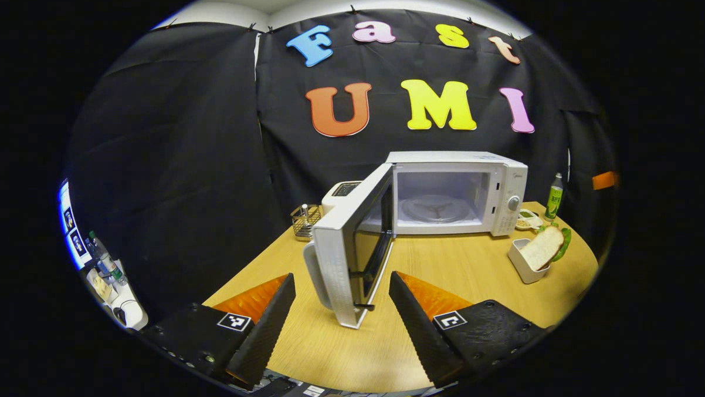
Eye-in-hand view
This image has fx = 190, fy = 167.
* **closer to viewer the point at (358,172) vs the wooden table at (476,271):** wooden table at (476,271)
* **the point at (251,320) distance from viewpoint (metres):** 0.067
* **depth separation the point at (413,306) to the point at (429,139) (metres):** 0.661
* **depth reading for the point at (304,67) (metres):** 0.700
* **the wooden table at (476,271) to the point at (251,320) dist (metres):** 0.456
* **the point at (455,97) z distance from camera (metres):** 0.659
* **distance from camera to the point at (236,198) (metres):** 0.717
